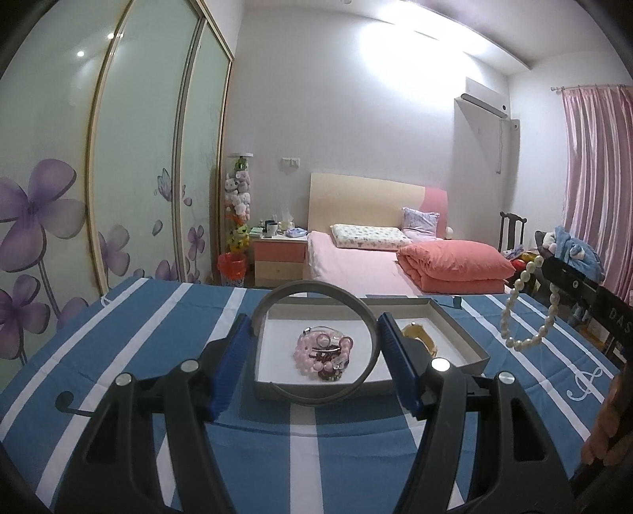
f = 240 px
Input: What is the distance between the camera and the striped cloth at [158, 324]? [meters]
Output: 0.34 m
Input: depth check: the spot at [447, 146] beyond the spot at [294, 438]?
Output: yes
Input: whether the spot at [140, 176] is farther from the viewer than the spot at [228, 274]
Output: no
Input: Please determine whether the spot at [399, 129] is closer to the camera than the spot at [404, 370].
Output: no
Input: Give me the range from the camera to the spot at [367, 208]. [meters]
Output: 2.27 m
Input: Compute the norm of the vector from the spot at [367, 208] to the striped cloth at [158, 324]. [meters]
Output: 2.15 m
